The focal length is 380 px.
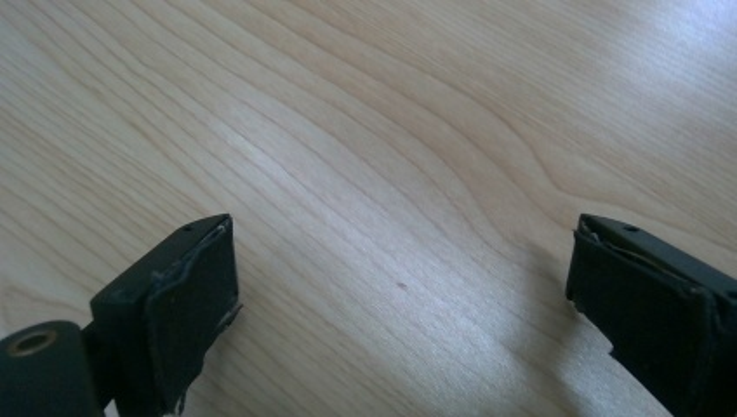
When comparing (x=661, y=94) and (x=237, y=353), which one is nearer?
(x=237, y=353)

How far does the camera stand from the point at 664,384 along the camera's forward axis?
6.5 cm

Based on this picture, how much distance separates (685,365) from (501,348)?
4.2 cm

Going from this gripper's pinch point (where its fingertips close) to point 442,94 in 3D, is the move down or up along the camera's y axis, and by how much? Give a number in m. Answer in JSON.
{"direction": "up", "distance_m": 0.046}

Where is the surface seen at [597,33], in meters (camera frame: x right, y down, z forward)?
(0.087, -0.066, 0.142)

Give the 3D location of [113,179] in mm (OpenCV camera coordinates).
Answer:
(-80, -9, 118)

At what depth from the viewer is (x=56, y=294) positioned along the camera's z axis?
0.340 ft

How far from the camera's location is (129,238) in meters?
0.110

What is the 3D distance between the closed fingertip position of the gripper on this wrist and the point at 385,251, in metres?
0.008

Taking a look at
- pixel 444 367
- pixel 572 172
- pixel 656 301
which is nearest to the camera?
pixel 656 301

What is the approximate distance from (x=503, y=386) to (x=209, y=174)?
0.103 metres

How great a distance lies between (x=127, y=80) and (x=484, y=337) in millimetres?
145

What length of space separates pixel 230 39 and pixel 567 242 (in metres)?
0.136

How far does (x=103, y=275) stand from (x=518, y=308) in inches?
4.55

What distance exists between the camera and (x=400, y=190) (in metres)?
0.116

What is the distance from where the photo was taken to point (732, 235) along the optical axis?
110mm

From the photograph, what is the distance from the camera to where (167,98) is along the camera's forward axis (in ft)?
0.428

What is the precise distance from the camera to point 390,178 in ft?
0.386

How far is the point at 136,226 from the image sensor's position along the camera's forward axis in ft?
0.365

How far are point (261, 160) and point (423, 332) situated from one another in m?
0.071

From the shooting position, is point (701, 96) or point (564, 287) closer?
point (564, 287)

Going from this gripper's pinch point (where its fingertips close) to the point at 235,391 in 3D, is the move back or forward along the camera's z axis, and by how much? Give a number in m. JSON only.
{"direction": "back", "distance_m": 0.019}

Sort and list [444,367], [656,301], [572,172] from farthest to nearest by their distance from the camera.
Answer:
1. [572,172]
2. [444,367]
3. [656,301]

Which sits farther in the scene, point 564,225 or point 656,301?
point 564,225

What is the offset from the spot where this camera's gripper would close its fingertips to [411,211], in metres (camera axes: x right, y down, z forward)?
(0.004, -0.006, 0.001)

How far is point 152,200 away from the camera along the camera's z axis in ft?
0.377

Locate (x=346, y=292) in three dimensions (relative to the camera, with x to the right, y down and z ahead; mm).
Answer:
(-6, 23, 104)
